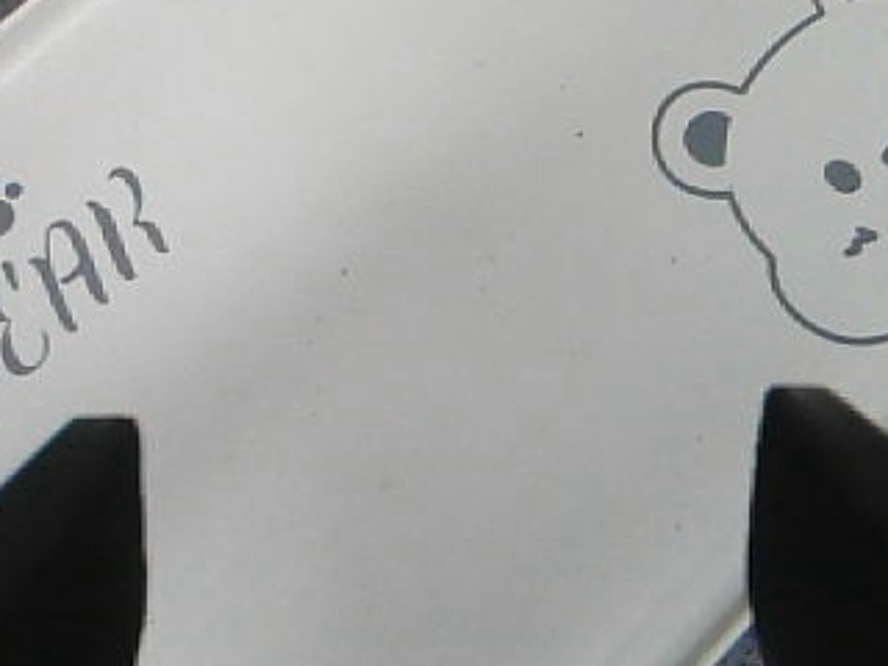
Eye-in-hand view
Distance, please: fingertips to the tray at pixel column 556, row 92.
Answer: roughly 28.7 cm
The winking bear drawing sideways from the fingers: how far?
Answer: 12.9 cm right
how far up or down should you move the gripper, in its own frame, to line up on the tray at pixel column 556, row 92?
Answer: 6.1 cm down
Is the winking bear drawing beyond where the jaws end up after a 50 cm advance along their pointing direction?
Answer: no
